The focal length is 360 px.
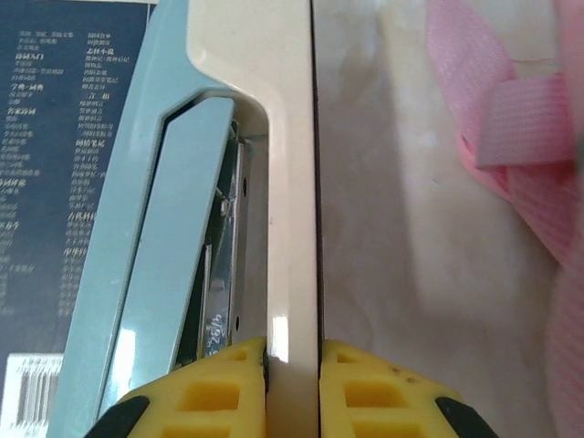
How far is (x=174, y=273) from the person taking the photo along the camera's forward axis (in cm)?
9.1

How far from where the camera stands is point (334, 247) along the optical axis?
142 millimetres

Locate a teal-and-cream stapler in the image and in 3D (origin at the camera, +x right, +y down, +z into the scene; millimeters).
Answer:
[228,182], at (-18, -11, 102)

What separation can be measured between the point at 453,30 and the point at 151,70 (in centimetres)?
12.7

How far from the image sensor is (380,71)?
153mm

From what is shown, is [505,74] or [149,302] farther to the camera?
[505,74]

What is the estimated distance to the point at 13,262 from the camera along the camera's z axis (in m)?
0.131

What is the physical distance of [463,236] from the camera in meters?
0.139

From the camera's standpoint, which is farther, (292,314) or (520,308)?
(520,308)

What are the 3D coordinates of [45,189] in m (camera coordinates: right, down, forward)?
(-0.095, -0.013, 0.136)

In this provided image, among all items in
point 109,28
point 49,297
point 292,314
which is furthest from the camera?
point 109,28

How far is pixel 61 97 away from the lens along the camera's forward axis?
0.471 feet

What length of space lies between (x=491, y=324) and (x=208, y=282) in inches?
4.19

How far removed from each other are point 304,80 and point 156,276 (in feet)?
0.205

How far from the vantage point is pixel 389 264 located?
0.139m

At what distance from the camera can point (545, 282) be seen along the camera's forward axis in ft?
0.443

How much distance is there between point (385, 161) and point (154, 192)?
3.62 inches

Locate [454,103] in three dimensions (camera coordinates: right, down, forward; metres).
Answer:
(0.066, -0.048, 0.144)
